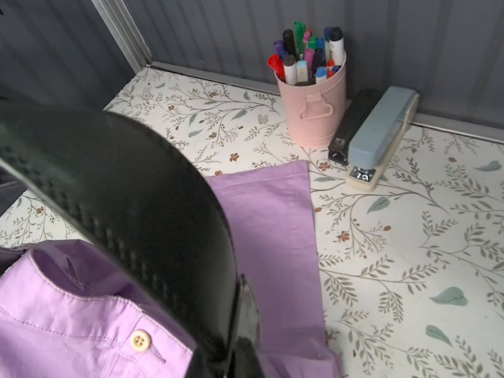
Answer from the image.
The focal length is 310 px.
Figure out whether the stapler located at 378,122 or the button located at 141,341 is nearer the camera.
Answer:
Going with the button.
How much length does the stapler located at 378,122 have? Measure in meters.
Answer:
It comes to about 0.140 meters.
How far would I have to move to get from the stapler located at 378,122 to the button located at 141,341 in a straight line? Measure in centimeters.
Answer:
My estimate is 35.1 centimeters.
